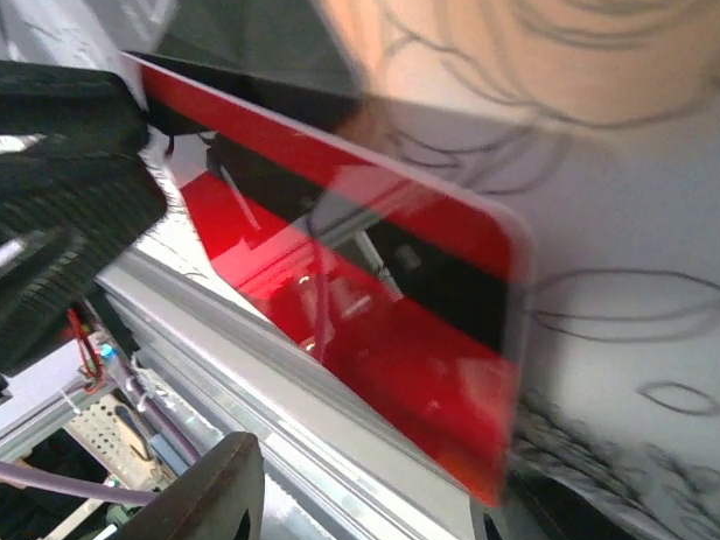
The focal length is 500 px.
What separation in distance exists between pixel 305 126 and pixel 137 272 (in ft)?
0.554

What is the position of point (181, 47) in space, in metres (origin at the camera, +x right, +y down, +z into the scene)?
(-0.027, -0.034, 0.076)

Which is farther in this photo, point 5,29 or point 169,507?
point 5,29

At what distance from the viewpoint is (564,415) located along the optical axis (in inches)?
2.38

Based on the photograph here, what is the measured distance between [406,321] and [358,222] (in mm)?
15

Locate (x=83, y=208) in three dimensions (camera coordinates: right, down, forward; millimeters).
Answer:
(-44, -10, 79)

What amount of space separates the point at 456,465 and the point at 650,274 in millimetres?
50

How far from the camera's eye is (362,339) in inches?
3.18

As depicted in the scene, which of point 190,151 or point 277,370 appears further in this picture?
point 277,370

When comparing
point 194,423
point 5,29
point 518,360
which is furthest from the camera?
point 194,423

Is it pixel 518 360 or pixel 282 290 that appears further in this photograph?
pixel 282 290

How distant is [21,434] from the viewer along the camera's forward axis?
631 mm

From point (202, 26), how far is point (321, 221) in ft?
0.102

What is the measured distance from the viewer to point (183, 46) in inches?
2.96

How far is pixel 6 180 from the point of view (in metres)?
0.072

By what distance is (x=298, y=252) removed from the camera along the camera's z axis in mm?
81

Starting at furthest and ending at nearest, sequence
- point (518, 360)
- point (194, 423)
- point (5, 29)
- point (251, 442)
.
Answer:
point (194, 423) > point (5, 29) > point (251, 442) > point (518, 360)

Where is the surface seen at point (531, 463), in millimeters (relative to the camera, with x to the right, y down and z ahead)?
(25, 28, 72)

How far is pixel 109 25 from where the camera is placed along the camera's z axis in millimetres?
89

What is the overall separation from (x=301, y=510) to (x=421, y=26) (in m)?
0.188

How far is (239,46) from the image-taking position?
0.065m

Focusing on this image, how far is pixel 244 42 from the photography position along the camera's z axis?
6.4cm
